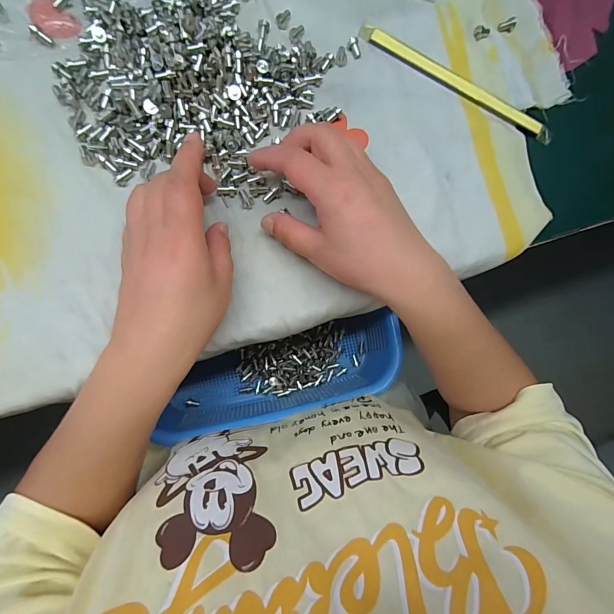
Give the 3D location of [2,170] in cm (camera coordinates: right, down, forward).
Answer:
(-22.2, -9.9, 25.0)

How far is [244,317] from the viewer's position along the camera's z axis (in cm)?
27.0

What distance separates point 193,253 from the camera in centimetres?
20.3

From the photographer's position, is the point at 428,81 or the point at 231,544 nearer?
the point at 231,544

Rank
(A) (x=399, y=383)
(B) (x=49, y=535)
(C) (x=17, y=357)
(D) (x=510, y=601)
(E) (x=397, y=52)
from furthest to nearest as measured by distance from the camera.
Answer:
1. (A) (x=399, y=383)
2. (E) (x=397, y=52)
3. (C) (x=17, y=357)
4. (B) (x=49, y=535)
5. (D) (x=510, y=601)

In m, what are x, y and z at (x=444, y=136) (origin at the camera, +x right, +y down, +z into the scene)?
(0.122, -0.151, 0.303)

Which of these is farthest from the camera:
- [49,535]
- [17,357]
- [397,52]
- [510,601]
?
[397,52]

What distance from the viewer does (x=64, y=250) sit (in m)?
0.255

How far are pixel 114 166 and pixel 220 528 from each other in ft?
0.862

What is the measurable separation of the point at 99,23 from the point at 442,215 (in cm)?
31.5

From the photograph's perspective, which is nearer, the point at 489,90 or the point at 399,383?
the point at 489,90

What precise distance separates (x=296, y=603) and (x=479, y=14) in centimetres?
47.8

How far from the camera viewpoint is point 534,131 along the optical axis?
0.317m

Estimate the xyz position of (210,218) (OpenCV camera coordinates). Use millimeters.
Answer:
(-77, -70, 272)

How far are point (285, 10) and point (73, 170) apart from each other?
0.730 feet

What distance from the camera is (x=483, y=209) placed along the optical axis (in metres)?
0.304

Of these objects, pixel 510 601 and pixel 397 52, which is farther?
pixel 397 52

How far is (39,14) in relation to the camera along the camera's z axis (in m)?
0.266

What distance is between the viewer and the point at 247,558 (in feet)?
0.603

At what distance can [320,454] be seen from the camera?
0.239m

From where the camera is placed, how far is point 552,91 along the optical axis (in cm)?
32.5

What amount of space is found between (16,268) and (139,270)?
0.121m

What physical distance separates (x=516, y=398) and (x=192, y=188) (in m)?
0.291
